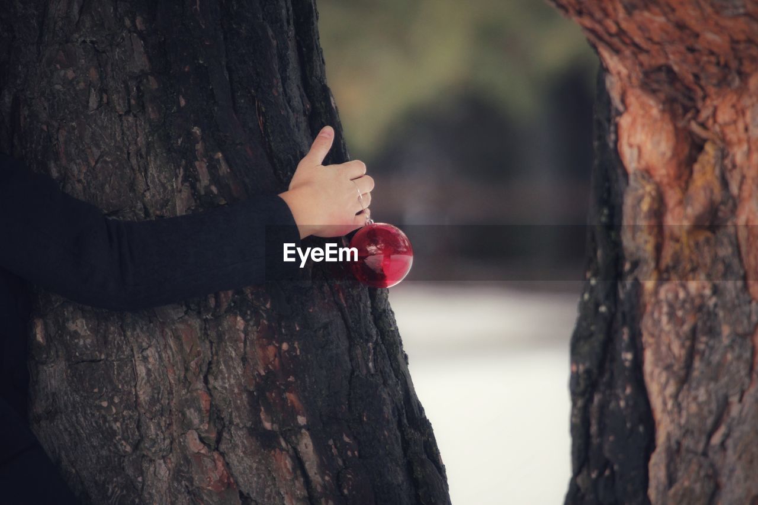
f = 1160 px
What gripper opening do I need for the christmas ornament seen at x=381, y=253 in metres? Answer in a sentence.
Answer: I'd say 0.07m.
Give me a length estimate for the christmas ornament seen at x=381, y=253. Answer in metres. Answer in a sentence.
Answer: It's about 0.12m long.
